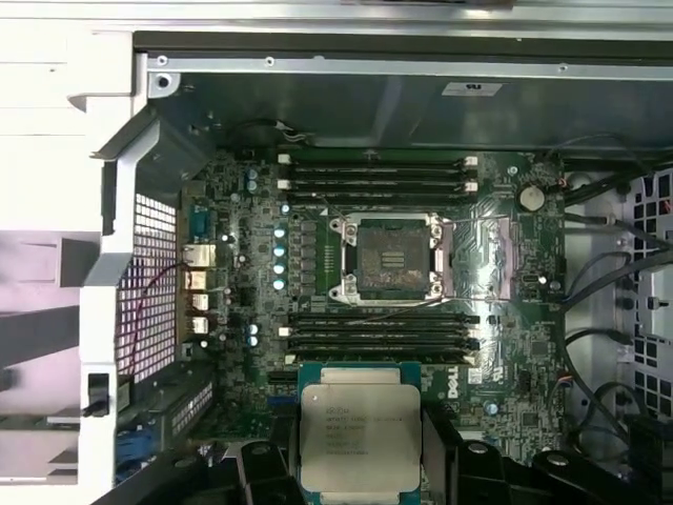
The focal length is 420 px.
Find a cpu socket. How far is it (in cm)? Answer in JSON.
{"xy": [395, 262], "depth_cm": 33.9}
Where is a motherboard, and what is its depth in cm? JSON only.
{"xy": [328, 255], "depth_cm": 34.1}
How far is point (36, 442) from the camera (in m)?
0.34
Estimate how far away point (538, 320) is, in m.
0.34
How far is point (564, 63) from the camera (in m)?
0.20
